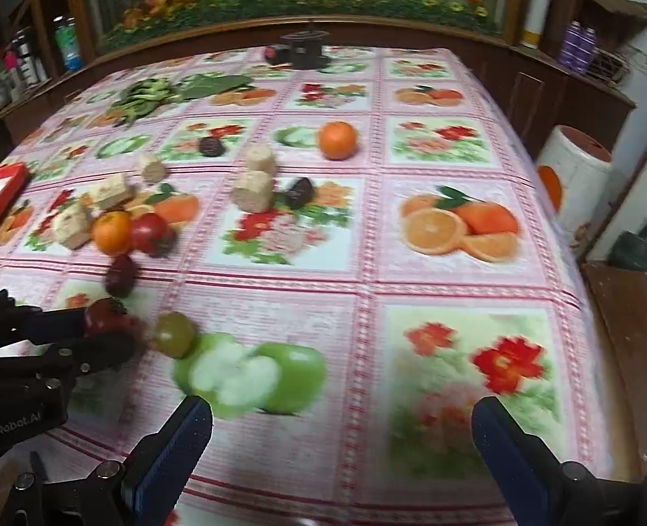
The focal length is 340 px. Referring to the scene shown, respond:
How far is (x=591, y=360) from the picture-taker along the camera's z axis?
0.144m

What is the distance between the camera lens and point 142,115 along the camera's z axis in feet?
1.344

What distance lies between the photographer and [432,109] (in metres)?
0.353

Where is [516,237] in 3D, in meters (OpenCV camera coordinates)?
(0.134, -0.021, 0.208)

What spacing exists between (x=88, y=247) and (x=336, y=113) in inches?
11.41

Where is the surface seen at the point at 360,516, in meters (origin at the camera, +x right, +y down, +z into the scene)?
(0.015, 0.108, 0.114)

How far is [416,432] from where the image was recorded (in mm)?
137

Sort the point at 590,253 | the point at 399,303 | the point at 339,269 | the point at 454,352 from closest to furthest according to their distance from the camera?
the point at 454,352 → the point at 399,303 → the point at 339,269 → the point at 590,253

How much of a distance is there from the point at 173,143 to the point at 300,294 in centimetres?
25.7

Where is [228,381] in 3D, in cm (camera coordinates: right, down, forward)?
(-5.0, 6.1, 16.5)

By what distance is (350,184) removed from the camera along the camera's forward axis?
0.876ft

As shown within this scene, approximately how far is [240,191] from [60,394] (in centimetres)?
17.7

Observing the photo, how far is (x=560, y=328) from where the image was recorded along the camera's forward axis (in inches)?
6.25

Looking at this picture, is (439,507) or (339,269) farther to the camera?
(339,269)

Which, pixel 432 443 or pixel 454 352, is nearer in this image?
pixel 432 443

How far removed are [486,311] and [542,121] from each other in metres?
1.338

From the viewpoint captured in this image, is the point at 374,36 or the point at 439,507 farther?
the point at 374,36

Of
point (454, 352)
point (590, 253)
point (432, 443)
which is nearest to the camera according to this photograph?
point (432, 443)

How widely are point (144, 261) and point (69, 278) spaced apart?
0.247 feet

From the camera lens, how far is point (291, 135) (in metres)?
0.329

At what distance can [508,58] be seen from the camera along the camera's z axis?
990 millimetres

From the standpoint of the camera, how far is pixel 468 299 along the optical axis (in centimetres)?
18.2

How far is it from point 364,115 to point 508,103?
45.78 inches
